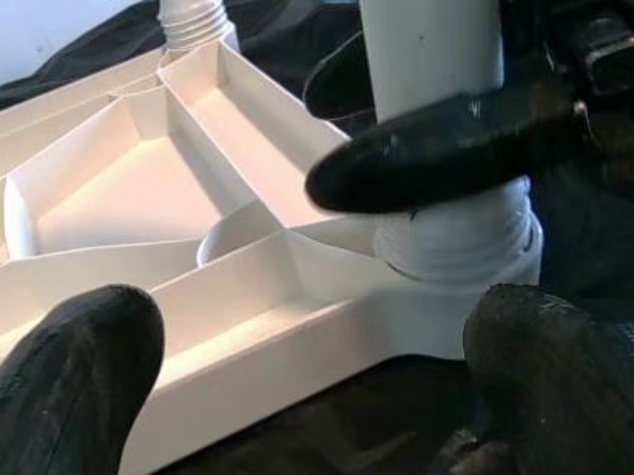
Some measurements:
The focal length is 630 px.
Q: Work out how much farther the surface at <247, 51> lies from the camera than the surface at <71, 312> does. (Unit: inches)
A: 16.0 in
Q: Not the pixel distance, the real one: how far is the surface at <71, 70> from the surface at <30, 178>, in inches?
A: 11.3 in
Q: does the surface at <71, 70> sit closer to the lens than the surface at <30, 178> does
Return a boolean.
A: false
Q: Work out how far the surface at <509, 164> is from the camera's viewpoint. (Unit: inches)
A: 6.4 in
